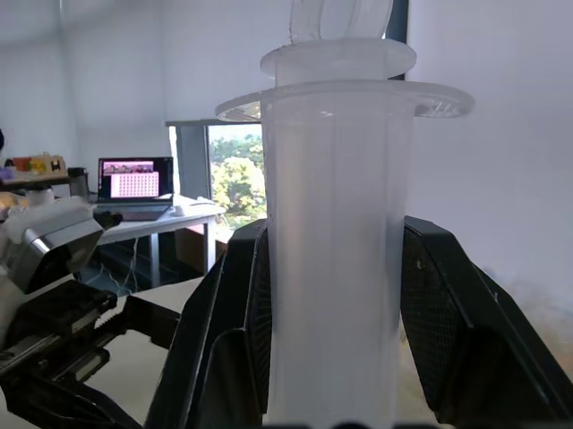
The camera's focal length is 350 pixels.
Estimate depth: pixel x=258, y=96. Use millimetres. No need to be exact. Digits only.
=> 79
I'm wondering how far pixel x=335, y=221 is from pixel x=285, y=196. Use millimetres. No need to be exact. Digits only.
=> 13
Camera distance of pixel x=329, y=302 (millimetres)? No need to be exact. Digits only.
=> 82
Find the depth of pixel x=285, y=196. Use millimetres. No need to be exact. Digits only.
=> 81
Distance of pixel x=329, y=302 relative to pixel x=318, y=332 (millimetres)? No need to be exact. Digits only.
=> 9
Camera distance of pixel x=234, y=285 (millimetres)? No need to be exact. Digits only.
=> 68
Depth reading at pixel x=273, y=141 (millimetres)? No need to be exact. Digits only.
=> 81
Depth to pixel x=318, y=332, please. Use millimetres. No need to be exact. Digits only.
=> 85
